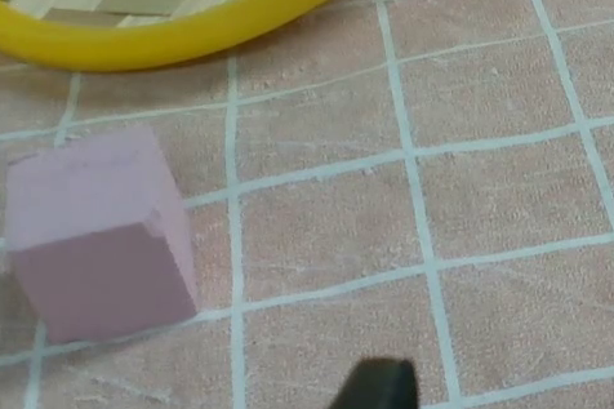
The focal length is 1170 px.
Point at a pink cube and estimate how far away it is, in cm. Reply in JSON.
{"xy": [94, 200], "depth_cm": 26.9}
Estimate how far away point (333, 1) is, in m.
0.380
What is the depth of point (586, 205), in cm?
29.9
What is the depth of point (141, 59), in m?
0.354
